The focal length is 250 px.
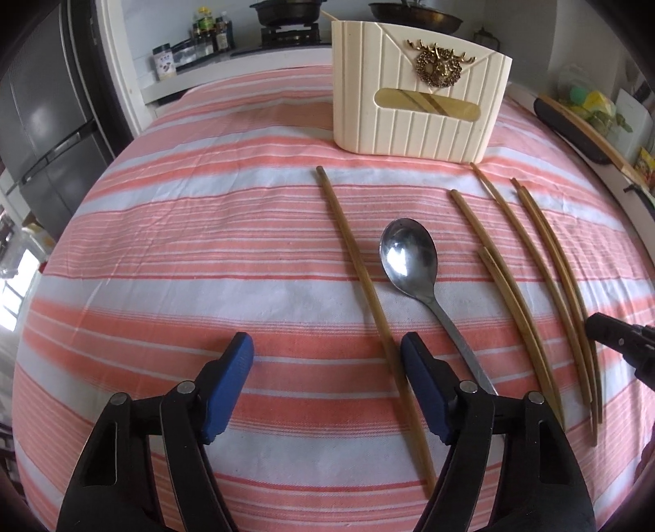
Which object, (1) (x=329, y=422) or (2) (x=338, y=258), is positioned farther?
(2) (x=338, y=258)

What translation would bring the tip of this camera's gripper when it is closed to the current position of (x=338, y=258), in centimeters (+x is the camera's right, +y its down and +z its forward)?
(0.8, -4.2, 1.8)

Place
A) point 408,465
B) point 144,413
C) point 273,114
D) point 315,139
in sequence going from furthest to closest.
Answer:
point 273,114
point 315,139
point 408,465
point 144,413

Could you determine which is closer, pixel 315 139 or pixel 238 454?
pixel 238 454

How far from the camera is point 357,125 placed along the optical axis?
0.191 meters

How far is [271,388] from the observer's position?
108 millimetres

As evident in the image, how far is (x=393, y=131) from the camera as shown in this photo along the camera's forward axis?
0.191 metres

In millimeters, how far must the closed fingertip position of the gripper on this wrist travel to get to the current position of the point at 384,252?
54

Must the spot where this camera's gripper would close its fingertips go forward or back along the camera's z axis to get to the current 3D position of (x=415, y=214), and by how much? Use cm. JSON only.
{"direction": "forward", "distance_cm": 3.5}

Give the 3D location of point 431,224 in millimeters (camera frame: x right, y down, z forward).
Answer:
(73, -31, 160)

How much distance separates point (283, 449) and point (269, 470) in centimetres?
1.3

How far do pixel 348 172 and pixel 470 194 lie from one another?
0.106 metres

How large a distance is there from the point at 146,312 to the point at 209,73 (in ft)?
2.045

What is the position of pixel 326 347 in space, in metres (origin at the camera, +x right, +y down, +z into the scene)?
(0.001, 0.037, 0.120)

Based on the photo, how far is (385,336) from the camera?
122mm

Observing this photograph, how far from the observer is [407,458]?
0.087 metres

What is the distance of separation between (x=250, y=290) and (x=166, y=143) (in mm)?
276

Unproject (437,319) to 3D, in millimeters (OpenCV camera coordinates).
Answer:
(60, 26, 125)

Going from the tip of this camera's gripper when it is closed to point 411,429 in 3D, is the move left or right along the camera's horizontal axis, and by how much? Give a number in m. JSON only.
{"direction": "right", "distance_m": 0.040}

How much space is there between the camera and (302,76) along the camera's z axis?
0.401 meters

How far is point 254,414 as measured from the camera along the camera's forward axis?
10.1 cm

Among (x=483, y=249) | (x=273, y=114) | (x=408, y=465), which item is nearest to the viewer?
(x=408, y=465)

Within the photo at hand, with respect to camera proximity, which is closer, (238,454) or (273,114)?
(238,454)

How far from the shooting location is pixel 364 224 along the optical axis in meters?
0.162

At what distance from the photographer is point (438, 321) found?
4.90 inches

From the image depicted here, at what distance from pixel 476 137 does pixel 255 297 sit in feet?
0.764

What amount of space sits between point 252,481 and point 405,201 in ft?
0.639
